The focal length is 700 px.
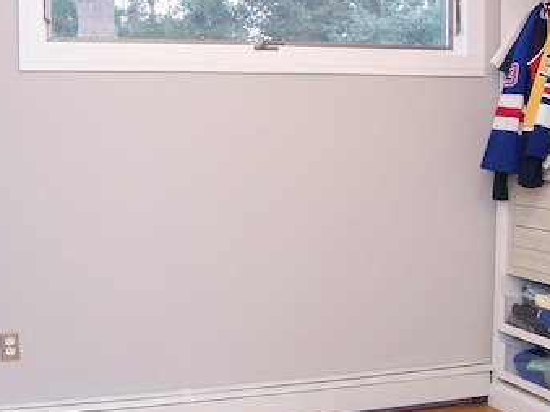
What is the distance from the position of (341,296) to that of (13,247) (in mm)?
1346

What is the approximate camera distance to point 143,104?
2638mm

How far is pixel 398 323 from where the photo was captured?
3.10m

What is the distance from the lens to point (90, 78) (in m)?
2.56

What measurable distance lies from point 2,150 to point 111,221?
0.48 meters

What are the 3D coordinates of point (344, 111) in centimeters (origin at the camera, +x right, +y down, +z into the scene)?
(28, -39, 293)

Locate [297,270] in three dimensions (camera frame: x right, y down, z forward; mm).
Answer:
(87, 261, 2915)

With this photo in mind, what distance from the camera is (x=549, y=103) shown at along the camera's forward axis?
279 cm

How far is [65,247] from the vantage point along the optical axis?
8.47 ft

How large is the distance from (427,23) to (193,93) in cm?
113

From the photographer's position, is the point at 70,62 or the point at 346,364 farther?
the point at 346,364

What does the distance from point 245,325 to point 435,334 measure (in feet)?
2.85

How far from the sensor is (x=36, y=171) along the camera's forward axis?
252cm

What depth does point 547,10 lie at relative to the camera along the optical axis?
9.66ft

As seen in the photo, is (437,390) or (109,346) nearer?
(109,346)

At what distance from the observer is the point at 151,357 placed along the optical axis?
2718mm

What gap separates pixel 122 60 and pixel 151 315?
988 mm

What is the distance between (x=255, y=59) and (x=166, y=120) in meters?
0.44

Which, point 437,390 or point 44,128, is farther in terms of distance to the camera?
point 437,390

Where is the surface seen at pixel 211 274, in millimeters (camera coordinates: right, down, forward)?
(-254, 273, 2784)

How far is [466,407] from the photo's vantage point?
3.21 m
